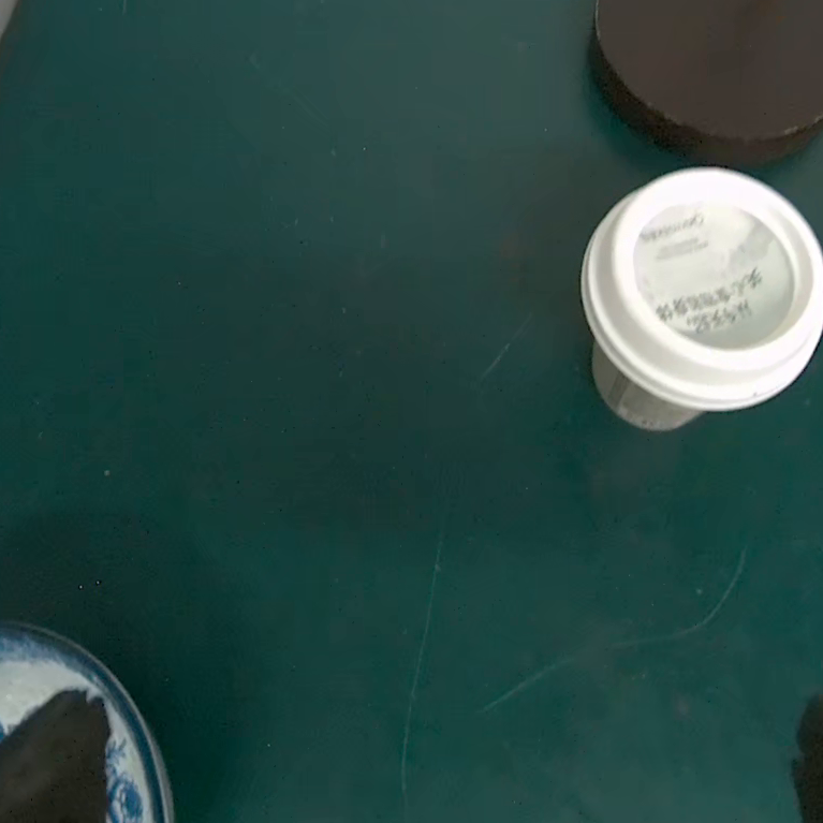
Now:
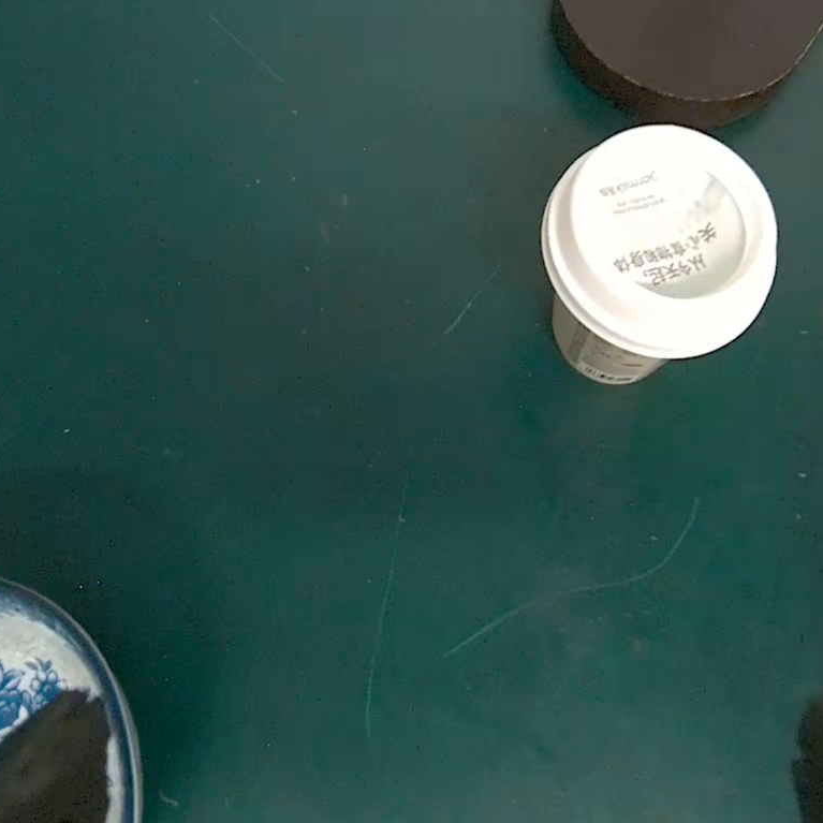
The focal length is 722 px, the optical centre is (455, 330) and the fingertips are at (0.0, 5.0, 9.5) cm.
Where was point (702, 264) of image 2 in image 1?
[748, 311]
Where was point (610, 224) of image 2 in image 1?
[652, 270]
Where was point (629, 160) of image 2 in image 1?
[672, 203]
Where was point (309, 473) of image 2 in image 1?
[346, 520]
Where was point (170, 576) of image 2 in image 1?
[205, 624]
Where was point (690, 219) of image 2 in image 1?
[735, 264]
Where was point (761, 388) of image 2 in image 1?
[811, 435]
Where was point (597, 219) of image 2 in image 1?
[639, 264]
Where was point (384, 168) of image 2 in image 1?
[423, 209]
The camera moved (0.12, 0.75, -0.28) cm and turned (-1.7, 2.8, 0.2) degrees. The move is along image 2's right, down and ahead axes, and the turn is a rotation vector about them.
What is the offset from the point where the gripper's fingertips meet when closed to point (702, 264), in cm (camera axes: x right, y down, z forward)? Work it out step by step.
Match in image 1: (748, 311)
Lens distortion: small
Without the rotation = (748, 311) rotated by (1.7, -2.8, -0.2) degrees = (708, 289)
Parallax in y = 289 − 264 = 25 px
Pixels from centre = 289 − 330 = -41 px
Depth = (focal length × move down − pixels from centre × move ahead) ÷ parallax = (722 × 0.75 − (-41) × (-0.28)) ÷ 25 = (541.5 − 11.48) ÷ 25 = 530.02 ÷ 25 = 21.2 cm
Right of the camera = (x − centre x) × depth ÷ focal length = (702 − 455) × 21.2 ÷ 722 = 7.3 cm
Down from the camera = (y − centre y) × depth ÷ focal length = (264 − 330) × 21.2 ÷ 722 = -1.9 cm
From the fingertips = (right, down, depth) − fingertips = (7.3, -1.9, 21.2) − (0.0, 5.0, 9.5) = (7.3, -6.9, 11.7) cm
Is that point where the fingertips would close? no
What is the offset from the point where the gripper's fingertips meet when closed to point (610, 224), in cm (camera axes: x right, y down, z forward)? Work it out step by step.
Match in image 1: (652, 270)
Lens distortion: small, but non-square pixels can throw off triangulation
Depth ≈ 22.2 cm
Right of the camera ≈ 4.8 cm
Down from the camera ≈ -3.0 cm
From the fingertips = (right, down, depth) − fingertips = (4.8, -3.0, 22.2) − (0.0, 5.0, 9.5) = (4.8, -8.0, 12.7) cm
Is that point where the fingertips would close? no
